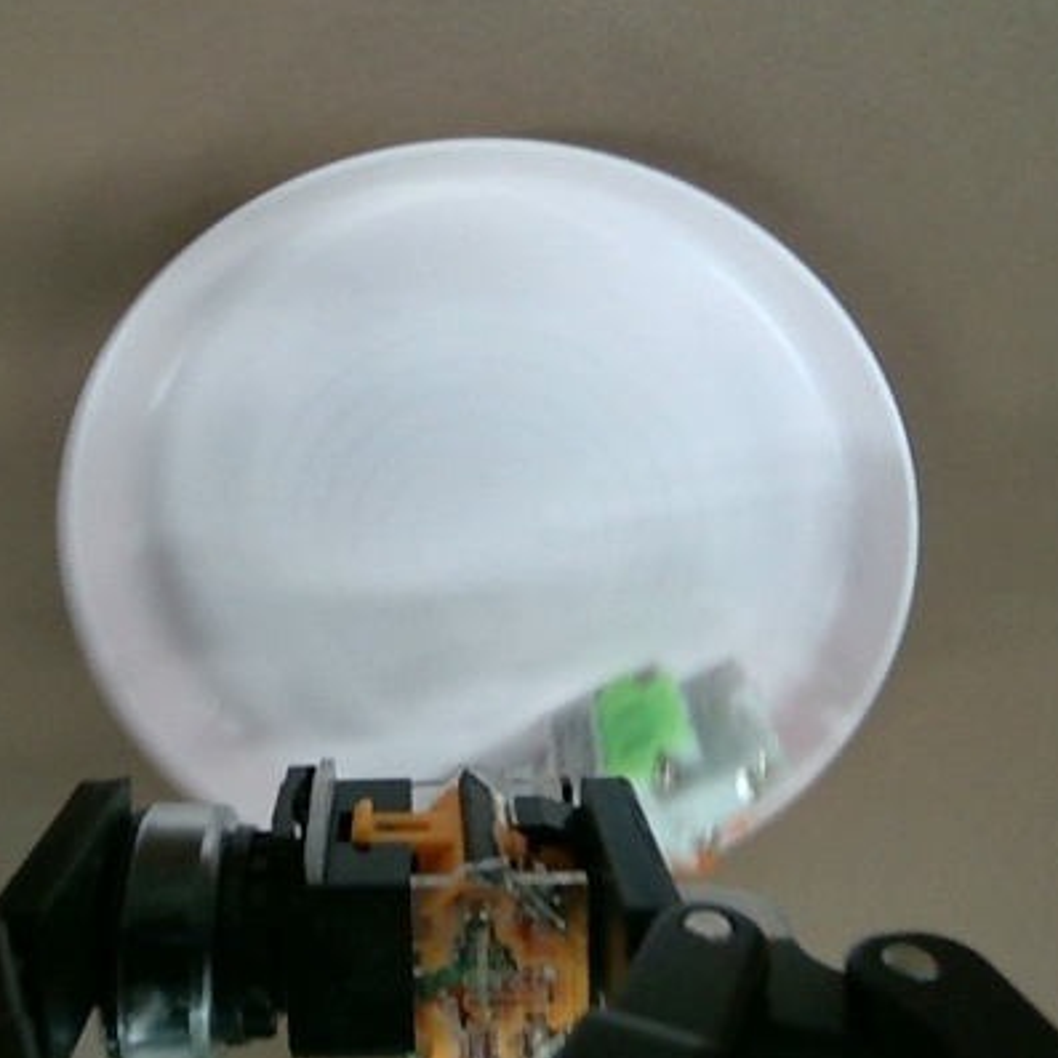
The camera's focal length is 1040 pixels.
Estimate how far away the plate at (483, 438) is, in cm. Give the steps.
Physical size ≈ 18.1 cm
Edges: (64, 465), (915, 504)
Size in pixels = √((915 - 64)² + (504 - 465)²) = 852 px
Distance from the camera = focal length · physical size / size in pixels = 1040 · 18.1 / 852 = 22.1 cm
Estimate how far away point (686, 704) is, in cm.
23.6
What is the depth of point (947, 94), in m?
0.202
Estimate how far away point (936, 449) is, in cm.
22.8
